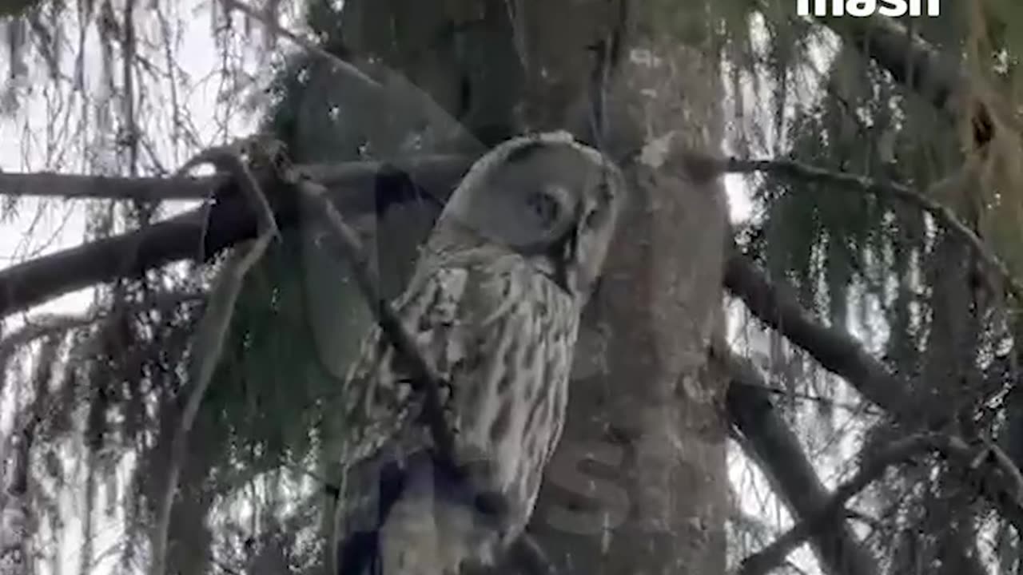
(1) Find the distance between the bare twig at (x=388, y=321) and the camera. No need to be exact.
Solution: 10 feet
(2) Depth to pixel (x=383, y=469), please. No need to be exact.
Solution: 10 feet
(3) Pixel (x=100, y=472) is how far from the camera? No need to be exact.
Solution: 10 feet
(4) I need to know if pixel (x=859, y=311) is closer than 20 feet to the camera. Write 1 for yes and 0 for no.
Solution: 1
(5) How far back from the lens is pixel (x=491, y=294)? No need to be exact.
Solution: 11 feet
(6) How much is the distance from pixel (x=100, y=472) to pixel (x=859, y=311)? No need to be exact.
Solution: 3 feet
